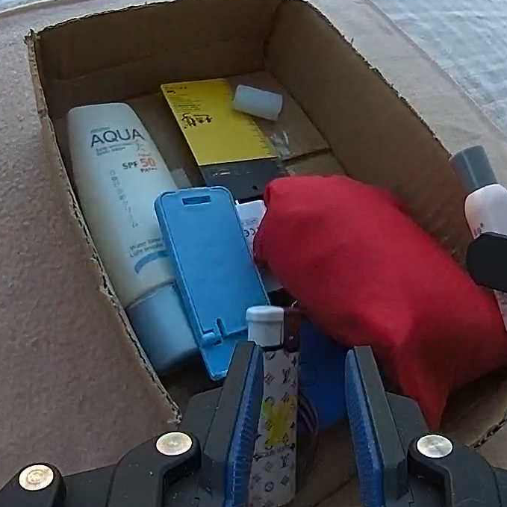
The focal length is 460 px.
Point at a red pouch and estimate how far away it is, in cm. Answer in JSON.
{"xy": [361, 266], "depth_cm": 17.7}
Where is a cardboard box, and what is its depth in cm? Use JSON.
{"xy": [344, 122], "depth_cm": 28.6}
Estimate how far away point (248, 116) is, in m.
0.287
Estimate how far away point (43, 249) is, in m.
0.208
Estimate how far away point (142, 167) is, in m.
0.218
